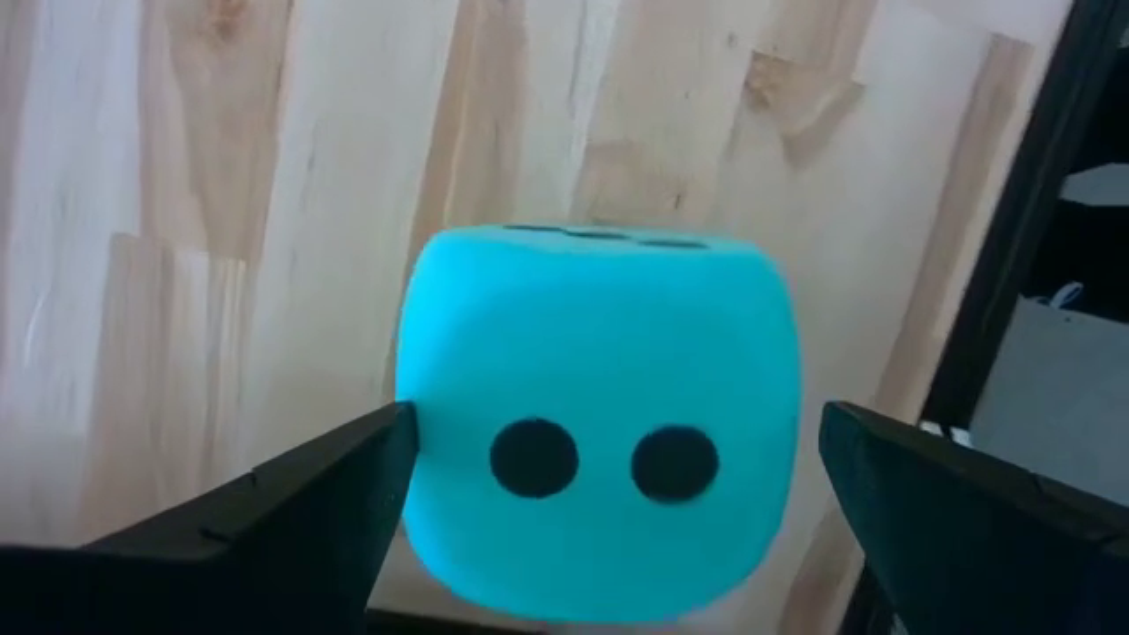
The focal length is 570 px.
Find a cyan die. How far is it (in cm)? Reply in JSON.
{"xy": [597, 355], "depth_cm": 10.1}
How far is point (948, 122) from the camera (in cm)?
18.2
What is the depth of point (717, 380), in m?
0.10
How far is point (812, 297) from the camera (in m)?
0.19
